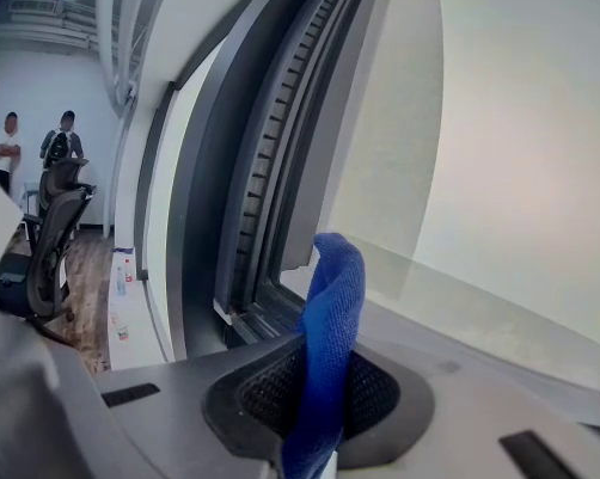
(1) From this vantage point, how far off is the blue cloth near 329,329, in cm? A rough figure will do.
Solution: Roughly 6 cm.
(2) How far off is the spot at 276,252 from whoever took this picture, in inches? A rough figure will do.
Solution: 6 in or so.
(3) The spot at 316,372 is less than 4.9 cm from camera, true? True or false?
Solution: false
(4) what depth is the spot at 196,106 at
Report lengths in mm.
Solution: 149 mm, roughly.
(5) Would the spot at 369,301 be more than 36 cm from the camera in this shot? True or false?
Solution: false
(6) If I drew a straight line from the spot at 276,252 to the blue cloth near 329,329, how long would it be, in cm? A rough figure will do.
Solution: I'd say 9 cm.
